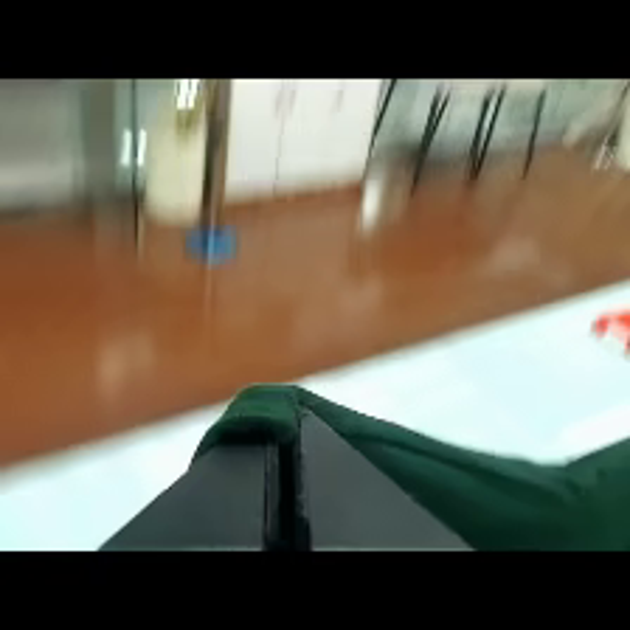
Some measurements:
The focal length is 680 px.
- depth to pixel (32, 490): 0.875 m
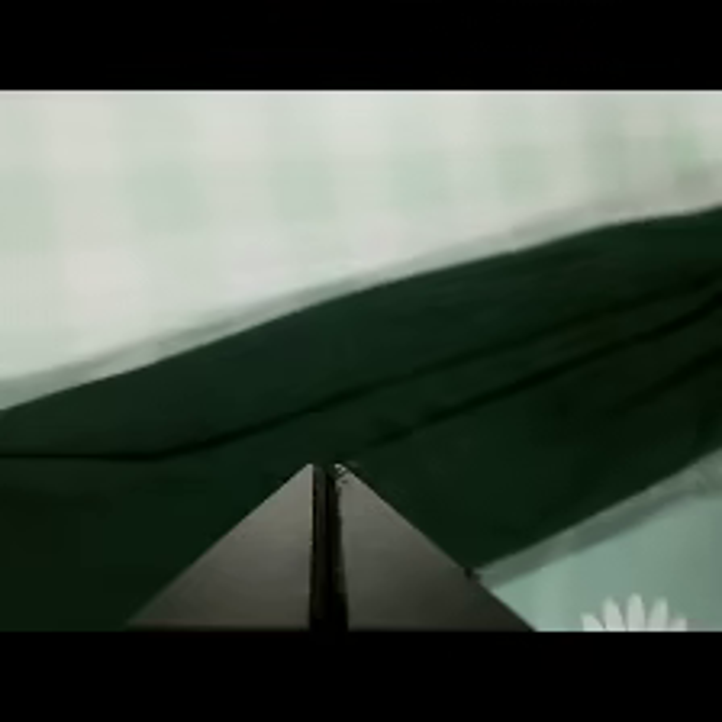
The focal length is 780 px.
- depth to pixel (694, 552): 0.498 m
